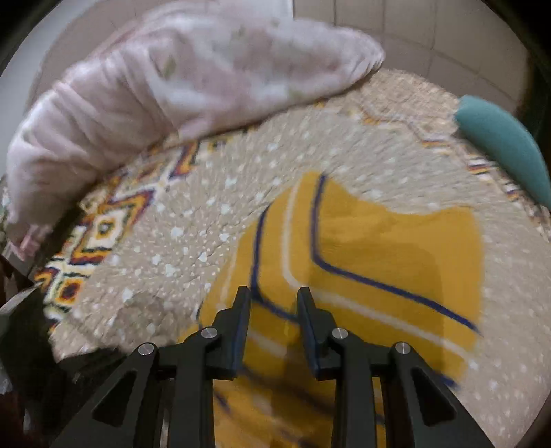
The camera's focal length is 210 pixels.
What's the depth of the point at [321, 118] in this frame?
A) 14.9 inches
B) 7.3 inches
A

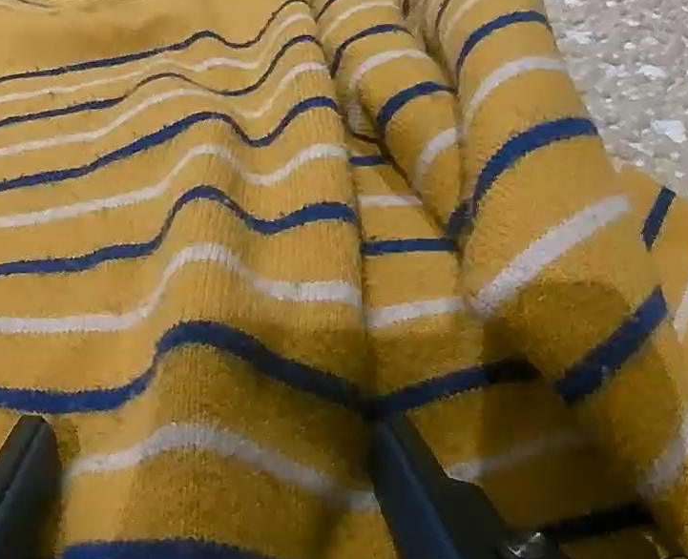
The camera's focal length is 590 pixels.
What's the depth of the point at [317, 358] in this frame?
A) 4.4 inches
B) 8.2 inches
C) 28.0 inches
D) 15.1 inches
A

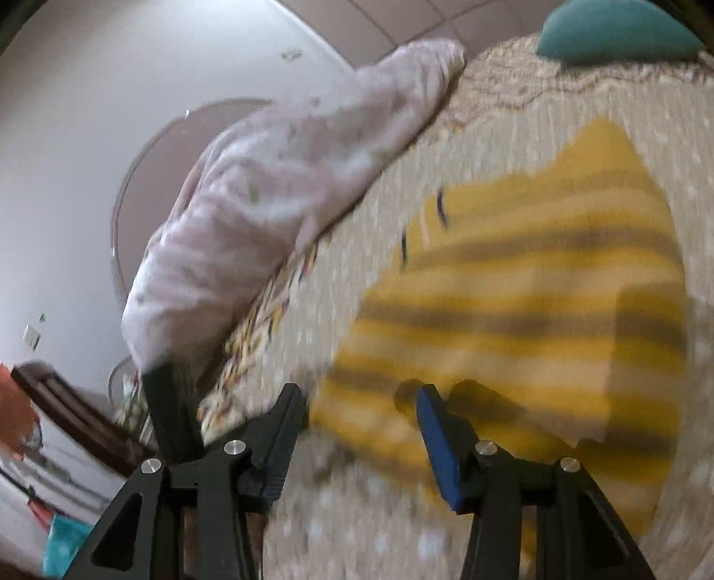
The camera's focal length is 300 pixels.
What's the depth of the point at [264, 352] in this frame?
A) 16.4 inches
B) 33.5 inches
A

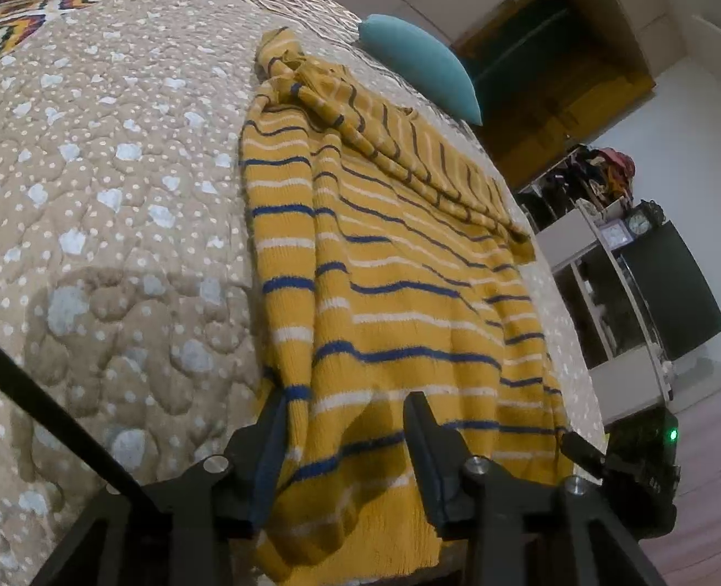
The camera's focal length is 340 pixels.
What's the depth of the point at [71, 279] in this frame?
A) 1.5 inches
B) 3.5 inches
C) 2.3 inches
B

